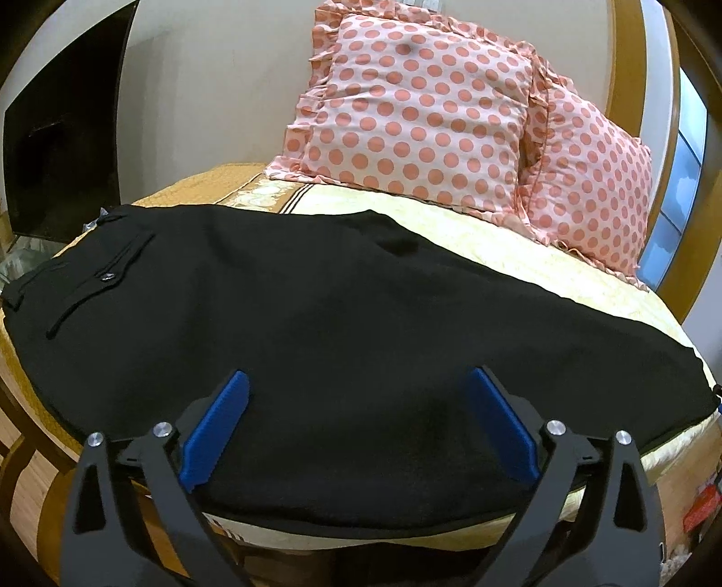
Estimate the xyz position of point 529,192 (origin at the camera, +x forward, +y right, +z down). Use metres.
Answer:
(0.487, 0.362, -0.217)

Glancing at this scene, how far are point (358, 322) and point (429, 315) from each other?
51 mm

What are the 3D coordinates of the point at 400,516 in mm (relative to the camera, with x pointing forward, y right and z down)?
(82, 15, 88)

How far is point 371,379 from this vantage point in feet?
0.439

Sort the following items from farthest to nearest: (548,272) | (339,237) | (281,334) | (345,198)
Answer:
(345,198), (548,272), (339,237), (281,334)

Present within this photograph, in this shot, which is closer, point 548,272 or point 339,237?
point 339,237

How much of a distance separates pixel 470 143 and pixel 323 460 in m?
0.506

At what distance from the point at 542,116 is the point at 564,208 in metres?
0.215

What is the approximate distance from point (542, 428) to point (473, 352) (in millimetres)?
98

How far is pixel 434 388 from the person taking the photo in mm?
134

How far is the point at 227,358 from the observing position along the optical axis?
4.88 inches

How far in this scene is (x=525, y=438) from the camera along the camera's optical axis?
0.064 meters

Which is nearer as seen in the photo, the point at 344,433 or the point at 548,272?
the point at 344,433

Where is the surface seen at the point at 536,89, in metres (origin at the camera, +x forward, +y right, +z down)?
(0.394, 0.389, -0.453)

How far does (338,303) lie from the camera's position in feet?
0.556

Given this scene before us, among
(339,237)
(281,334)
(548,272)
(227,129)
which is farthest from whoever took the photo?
(227,129)

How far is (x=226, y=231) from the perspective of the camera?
19.8cm

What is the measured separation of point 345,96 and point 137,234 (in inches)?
16.23

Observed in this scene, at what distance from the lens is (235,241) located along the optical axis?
0.192 m

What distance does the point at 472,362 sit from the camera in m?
0.153

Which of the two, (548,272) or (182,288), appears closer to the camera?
(182,288)

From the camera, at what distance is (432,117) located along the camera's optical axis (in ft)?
1.317

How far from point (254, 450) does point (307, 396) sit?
36mm
